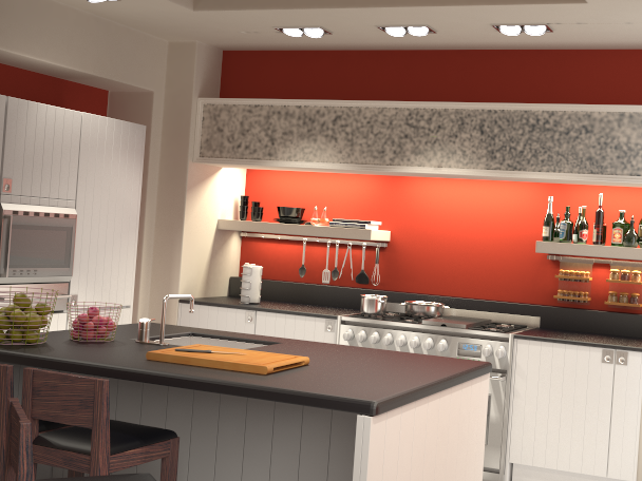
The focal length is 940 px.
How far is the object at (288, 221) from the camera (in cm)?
762.6
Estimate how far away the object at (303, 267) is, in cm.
766.2
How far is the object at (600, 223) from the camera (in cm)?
678.4
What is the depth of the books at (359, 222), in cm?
738.6
